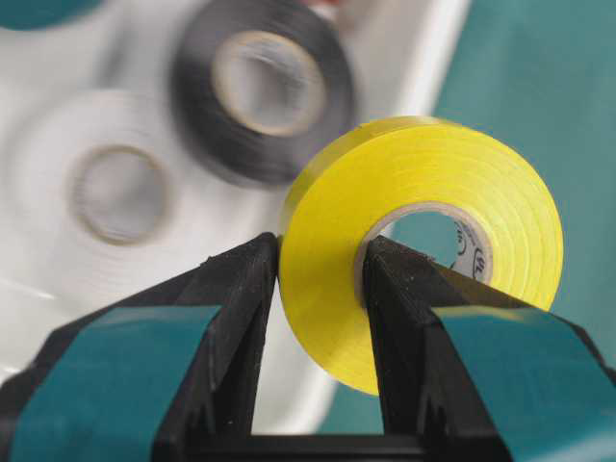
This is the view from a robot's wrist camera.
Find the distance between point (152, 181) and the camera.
roughly 24.3 cm
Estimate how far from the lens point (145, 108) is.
roughly 23.8 cm
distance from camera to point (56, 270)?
roughly 23.7 cm
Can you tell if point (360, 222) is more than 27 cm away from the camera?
no
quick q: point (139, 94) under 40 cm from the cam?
yes
